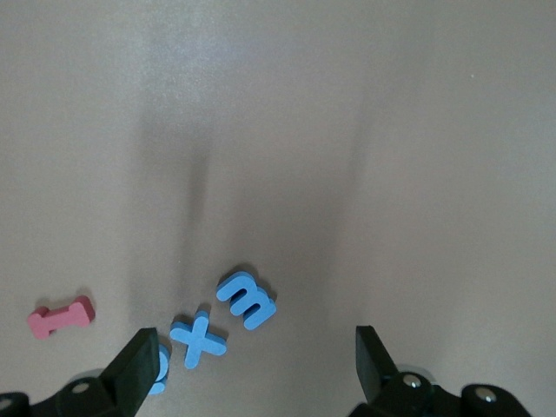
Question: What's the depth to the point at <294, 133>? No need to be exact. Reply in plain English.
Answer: The point at <294, 133> appears at a camera distance of 8 in.

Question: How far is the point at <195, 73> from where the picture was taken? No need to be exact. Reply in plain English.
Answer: The estimated depth of the point at <195, 73> from the camera is 7 in.

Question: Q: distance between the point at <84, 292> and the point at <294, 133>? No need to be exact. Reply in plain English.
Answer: The Euclidean distance from the point at <84, 292> to the point at <294, 133> measures 6 in.

